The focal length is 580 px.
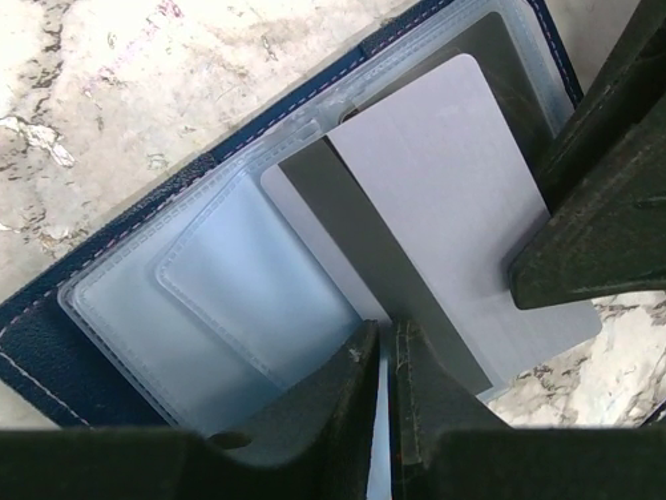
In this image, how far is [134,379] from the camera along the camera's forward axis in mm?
130

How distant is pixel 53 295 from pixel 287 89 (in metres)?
0.067

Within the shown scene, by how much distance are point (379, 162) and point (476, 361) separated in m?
0.059

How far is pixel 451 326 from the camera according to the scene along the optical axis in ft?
0.478

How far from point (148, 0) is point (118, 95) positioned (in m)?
0.020

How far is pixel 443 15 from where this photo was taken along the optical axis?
0.150 m

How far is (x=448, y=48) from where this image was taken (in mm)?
150

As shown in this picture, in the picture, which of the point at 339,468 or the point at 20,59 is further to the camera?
the point at 20,59

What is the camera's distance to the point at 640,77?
0.126 metres

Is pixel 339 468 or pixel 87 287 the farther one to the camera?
pixel 87 287

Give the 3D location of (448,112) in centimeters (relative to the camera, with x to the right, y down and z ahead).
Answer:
(2.6, -3.1, 12.6)

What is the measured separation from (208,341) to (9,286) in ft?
0.129

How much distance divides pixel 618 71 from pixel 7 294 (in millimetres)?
140

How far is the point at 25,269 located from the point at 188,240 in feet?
0.101

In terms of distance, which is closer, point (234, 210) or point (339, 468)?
point (339, 468)

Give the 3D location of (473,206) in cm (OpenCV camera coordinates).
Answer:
(3.4, -1.0, 13.5)

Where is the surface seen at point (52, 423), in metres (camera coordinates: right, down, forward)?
(-0.057, 0.036, 0.127)

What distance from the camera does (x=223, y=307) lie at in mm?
134

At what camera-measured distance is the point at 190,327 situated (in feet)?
0.434

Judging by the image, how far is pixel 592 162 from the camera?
136 mm

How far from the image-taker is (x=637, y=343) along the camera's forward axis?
8.00 inches
